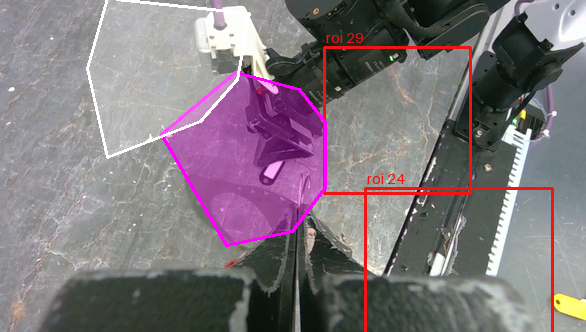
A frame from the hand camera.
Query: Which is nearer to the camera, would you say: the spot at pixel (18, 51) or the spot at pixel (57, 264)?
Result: The spot at pixel (57, 264).
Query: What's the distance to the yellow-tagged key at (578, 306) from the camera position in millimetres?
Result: ~385 mm.
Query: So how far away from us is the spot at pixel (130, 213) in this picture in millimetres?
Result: ~392 mm.
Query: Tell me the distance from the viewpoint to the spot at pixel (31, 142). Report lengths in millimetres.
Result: ~417 mm.
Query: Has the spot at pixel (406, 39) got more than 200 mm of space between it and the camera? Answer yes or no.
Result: Yes.
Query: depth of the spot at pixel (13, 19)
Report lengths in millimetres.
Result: ~496 mm.
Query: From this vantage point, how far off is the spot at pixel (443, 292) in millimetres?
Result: ~32 mm.
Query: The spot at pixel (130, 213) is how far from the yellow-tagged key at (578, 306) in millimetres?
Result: ~563 mm.
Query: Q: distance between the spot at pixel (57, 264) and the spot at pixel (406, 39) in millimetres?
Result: ~430 mm.
